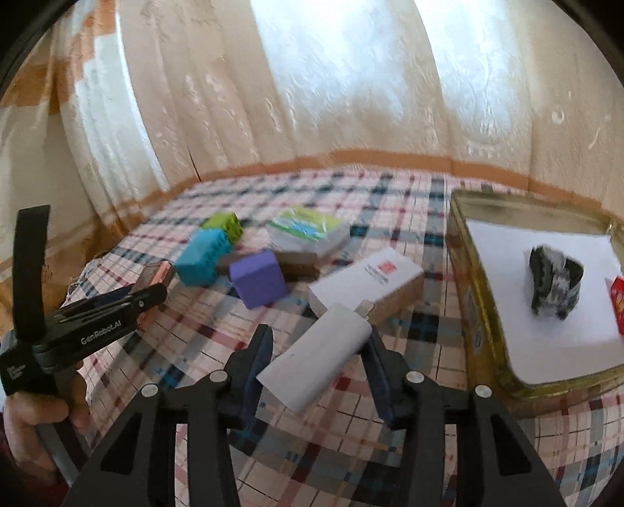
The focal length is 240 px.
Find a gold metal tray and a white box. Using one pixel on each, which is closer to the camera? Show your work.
Gold metal tray: at (486, 349), depth: about 9.5 cm
White box: at (386, 279), depth: about 16.2 cm
Depths: 9.5 < 16.2
Closer to the camera: gold metal tray
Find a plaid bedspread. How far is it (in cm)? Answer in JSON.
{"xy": [332, 454], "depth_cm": 10.1}
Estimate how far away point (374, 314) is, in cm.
15.5
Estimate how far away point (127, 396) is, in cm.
13.8
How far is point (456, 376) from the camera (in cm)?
12.1
